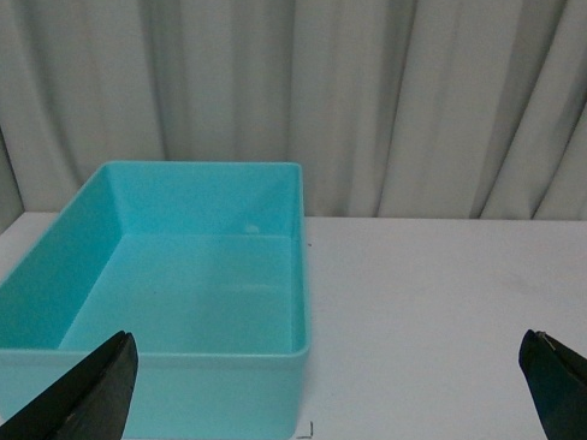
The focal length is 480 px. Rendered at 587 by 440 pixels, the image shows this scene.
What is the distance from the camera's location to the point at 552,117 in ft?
1.96

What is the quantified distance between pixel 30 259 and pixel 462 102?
0.49 m

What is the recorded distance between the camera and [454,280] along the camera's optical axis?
570mm

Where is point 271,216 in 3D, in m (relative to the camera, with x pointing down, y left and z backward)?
(-0.003, 0.028, -0.609)

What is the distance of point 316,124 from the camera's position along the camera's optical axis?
59.0cm

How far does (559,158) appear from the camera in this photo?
2.083 feet

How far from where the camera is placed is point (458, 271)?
1.936 ft

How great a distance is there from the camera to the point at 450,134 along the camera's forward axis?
0.60 m

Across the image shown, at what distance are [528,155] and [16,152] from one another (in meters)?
0.65

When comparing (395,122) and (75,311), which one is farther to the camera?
(395,122)

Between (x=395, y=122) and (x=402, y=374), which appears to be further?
(x=395, y=122)

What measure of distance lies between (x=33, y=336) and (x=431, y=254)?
461mm

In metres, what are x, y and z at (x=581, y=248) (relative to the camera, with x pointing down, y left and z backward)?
(0.038, -0.382, -0.644)

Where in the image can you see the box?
(140, 396)

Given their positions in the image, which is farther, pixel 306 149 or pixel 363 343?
pixel 306 149

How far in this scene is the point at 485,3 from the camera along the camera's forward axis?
1.730 feet

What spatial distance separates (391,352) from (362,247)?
201mm

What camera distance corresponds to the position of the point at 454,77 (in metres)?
0.57
